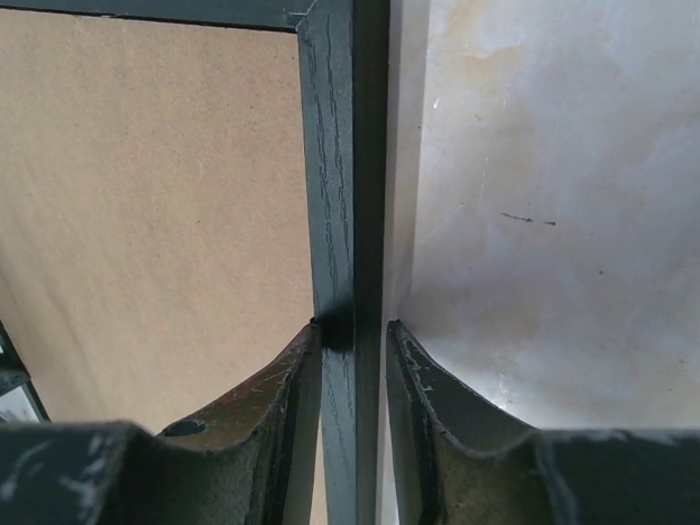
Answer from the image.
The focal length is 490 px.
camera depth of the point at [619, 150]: 9 cm
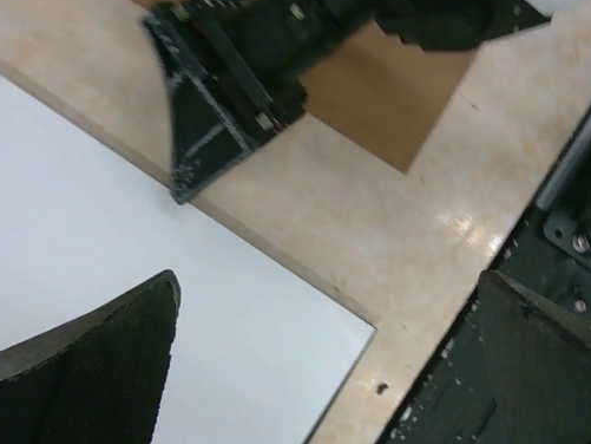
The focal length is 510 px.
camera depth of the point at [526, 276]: 42 cm
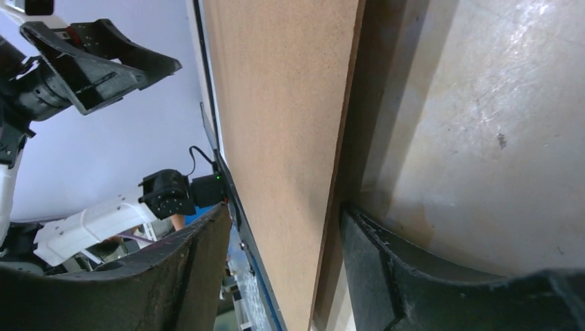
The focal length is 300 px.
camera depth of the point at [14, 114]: 38 cm
